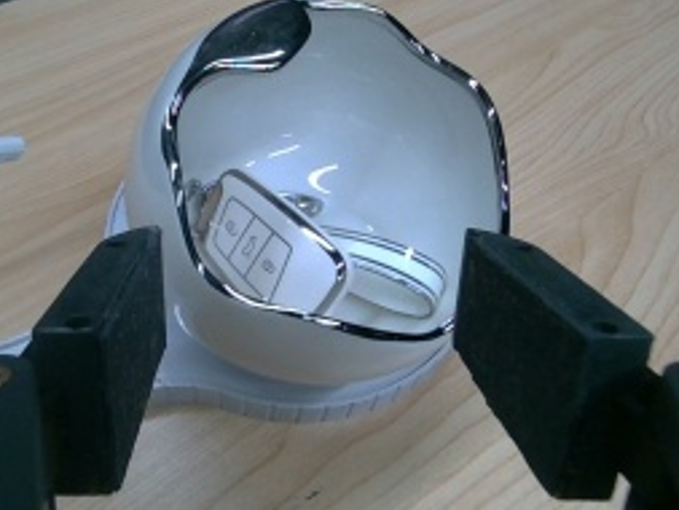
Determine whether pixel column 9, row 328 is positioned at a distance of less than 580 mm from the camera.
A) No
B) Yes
B) Yes
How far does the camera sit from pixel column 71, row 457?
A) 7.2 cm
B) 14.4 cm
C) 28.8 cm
A) 7.2 cm
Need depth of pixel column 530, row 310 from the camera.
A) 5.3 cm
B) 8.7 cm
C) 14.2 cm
B) 8.7 cm
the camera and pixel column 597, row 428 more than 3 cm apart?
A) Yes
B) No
A) Yes
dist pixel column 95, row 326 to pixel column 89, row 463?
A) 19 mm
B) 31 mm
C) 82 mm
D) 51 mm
A) 19 mm
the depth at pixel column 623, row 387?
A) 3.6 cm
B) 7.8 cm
B) 7.8 cm
